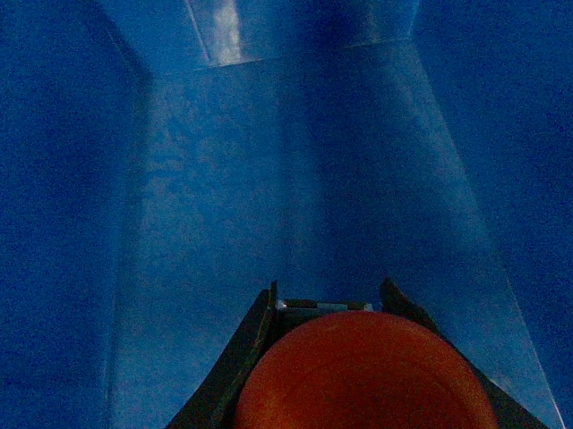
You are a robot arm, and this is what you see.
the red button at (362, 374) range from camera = 0.06 metres
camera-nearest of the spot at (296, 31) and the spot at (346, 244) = The spot at (346, 244)
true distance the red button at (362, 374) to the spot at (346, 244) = 0.24 metres
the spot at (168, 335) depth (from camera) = 0.28 metres
